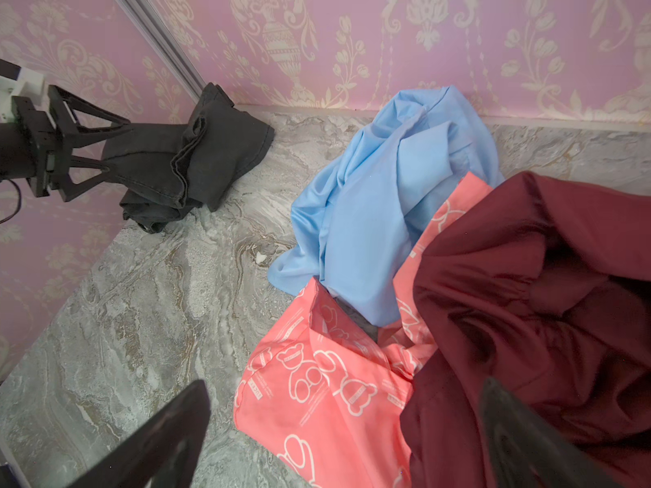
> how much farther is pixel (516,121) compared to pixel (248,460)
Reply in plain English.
Looks like 8.1 centimeters.
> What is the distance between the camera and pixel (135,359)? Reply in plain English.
44.6 centimeters from the camera.
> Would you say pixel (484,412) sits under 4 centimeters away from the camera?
no
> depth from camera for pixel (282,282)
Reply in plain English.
About 39.5 centimeters from the camera.
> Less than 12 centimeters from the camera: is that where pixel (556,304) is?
no
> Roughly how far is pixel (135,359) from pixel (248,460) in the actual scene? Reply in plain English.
Around 24.9 centimeters.
